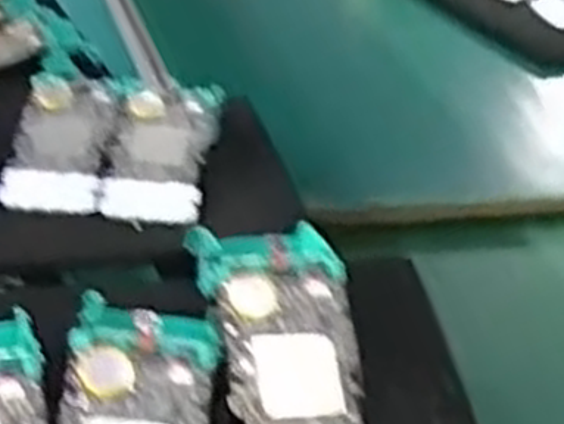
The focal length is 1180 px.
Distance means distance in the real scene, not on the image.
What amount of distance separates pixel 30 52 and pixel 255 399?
2.290 ft

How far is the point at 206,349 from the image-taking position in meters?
0.58

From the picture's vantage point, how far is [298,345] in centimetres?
59.5

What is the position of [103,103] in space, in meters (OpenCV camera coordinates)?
(-0.136, -0.082, 0.905)

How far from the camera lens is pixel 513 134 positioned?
1.42m

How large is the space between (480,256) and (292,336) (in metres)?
0.43

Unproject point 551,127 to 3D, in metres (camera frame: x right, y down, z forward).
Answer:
(0.312, -0.097, 1.395)

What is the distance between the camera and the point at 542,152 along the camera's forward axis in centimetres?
140.1

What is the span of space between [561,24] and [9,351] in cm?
100.4

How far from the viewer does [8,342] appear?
1.884 feet

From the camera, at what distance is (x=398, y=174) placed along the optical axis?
148.4 centimetres

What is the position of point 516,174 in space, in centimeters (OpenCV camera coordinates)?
(27.7, -4.3, 141.6)

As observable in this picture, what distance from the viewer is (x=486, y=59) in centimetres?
143.7

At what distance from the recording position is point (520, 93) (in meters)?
1.41

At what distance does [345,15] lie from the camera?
1536 millimetres

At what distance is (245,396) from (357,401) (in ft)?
0.19

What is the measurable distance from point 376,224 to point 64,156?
11.81 inches
